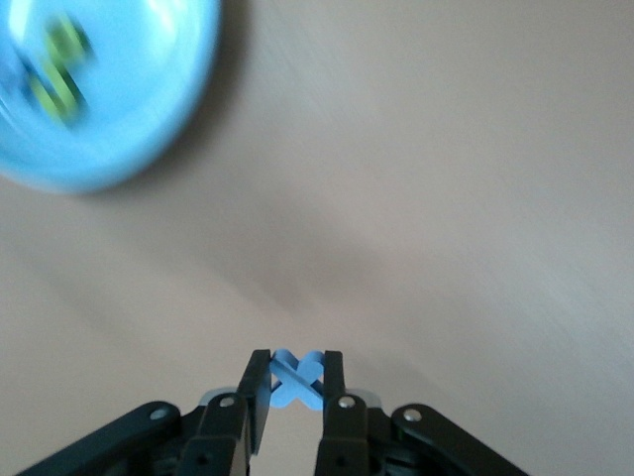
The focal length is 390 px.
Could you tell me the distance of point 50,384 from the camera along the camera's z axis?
268 mm

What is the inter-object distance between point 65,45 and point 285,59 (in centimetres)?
13.3

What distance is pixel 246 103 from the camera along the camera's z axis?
215 millimetres

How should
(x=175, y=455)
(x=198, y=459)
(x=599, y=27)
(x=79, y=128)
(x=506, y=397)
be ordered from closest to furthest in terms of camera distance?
(x=198, y=459) → (x=175, y=455) → (x=599, y=27) → (x=506, y=397) → (x=79, y=128)

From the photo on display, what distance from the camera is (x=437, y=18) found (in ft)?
0.627

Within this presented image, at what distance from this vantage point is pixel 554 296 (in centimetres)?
19.8

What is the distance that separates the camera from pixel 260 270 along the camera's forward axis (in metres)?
0.227

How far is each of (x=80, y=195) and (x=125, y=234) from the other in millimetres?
39

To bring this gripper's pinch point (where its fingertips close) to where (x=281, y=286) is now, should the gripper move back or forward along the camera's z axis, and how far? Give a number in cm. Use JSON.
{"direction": "forward", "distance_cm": 6.1}

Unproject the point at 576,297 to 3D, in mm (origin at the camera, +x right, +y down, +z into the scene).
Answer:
(132, 29, 196)

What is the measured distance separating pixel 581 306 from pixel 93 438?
21.7 centimetres

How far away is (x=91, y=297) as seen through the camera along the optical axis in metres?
0.252

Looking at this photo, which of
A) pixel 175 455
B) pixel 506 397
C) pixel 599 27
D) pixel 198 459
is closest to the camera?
pixel 198 459

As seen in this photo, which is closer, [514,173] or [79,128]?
[514,173]

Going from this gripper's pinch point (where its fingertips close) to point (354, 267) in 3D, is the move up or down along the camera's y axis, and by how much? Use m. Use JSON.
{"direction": "up", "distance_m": 0.048}

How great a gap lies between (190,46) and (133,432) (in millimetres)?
189

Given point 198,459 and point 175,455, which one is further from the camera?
point 175,455

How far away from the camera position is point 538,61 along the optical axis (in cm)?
18.5

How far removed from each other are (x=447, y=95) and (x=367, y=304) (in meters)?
0.119

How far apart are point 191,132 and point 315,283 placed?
11.4 centimetres

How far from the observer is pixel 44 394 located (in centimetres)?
27.0

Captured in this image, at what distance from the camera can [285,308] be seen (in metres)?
0.227

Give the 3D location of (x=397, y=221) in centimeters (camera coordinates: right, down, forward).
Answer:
(4.2, -1.1, 20.8)

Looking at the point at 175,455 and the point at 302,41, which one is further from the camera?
the point at 302,41

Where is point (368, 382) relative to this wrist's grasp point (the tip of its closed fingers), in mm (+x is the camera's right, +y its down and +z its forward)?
(38, 19, 59)

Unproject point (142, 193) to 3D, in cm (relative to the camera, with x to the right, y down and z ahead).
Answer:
(-10.9, -3.0, 23.5)

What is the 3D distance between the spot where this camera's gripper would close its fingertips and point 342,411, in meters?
0.054
